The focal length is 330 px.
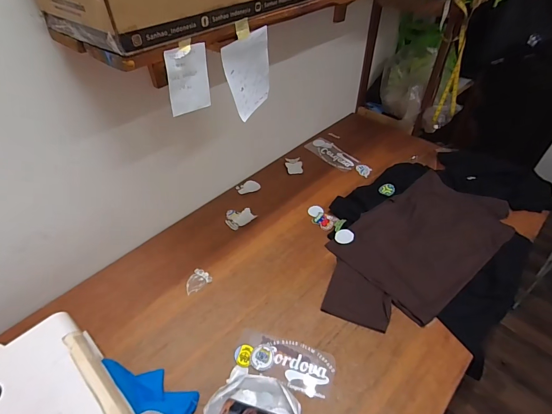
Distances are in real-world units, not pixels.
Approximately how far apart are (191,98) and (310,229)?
652 mm

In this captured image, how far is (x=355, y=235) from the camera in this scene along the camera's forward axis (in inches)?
41.63

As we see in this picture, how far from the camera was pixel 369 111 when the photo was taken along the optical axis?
1.68 metres

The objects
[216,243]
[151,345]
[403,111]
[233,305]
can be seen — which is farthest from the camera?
[403,111]

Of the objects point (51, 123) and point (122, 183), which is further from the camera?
point (122, 183)

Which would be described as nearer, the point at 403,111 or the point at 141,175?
the point at 141,175

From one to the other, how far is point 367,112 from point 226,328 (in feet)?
4.27

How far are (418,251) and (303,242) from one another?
1.171 ft

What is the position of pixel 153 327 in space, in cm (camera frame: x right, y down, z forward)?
(-32.4, 31.9, 85.0)

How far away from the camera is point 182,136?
1007mm

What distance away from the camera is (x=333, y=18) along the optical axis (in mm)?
1229

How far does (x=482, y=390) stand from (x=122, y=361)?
1508 mm

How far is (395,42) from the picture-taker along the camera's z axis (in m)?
1.66

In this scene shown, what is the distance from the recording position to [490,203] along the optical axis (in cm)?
114.7

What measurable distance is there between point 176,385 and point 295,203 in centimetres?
68.8

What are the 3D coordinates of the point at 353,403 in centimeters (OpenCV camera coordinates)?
(17.3, 44.3, 74.0)

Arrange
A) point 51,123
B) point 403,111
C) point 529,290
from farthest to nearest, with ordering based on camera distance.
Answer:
point 529,290
point 403,111
point 51,123

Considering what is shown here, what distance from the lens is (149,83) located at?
0.84 m

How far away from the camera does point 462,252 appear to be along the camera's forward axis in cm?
101.3

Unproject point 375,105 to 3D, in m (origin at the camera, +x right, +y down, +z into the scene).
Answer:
(0.502, -0.512, 1.663)

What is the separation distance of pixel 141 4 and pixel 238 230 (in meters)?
0.76

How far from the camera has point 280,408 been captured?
0.70 meters

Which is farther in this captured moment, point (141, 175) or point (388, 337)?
point (141, 175)
